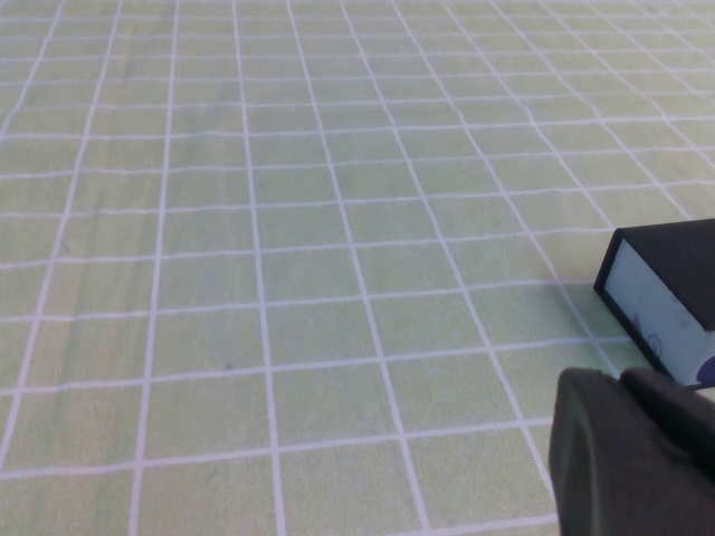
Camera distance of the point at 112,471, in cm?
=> 24.2 centimeters
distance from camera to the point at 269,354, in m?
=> 0.289 meters
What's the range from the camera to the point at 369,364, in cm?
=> 28.7 centimeters
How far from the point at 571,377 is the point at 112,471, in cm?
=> 18.9 centimeters
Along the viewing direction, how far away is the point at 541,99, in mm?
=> 491 millimeters
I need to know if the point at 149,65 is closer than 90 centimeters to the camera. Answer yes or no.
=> yes
